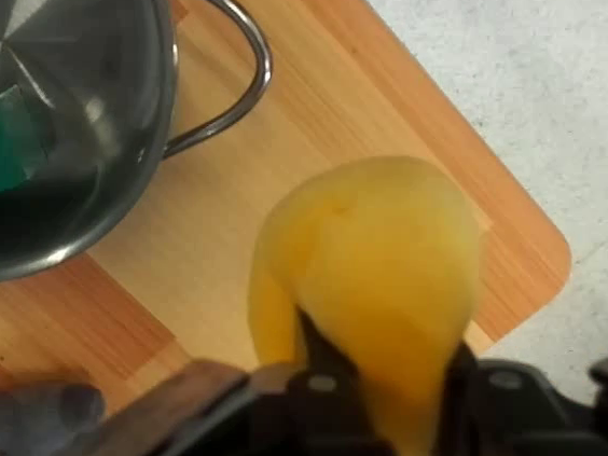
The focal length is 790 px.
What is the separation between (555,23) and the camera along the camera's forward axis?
85.8 centimetres

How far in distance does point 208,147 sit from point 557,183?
690 millimetres

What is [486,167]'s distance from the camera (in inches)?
12.19

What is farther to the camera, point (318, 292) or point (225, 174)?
point (225, 174)

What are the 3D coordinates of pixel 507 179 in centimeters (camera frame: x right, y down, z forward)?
(7.8, -1.8, 31.2)

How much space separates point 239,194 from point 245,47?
0.06 meters

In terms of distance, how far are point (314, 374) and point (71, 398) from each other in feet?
0.67

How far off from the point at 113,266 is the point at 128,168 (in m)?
0.07

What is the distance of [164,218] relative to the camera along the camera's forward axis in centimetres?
30.8

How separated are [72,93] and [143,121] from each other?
43mm

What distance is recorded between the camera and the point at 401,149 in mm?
306

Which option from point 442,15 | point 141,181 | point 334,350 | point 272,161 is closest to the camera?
point 334,350

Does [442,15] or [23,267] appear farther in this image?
[442,15]

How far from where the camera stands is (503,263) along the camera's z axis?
12.76 inches

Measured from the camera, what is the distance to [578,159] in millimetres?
905

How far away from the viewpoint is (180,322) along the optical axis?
324mm

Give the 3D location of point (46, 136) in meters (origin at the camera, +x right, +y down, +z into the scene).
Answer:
(-0.092, -0.033, 0.280)

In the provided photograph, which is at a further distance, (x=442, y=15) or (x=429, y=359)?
(x=442, y=15)

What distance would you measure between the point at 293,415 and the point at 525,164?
82.9cm

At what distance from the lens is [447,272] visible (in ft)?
0.48

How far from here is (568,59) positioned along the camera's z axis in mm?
871

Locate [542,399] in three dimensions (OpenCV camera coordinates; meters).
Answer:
(0.037, 0.027, 0.124)

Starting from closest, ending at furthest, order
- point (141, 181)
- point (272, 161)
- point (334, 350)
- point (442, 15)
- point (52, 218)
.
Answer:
1. point (334, 350)
2. point (141, 181)
3. point (52, 218)
4. point (272, 161)
5. point (442, 15)
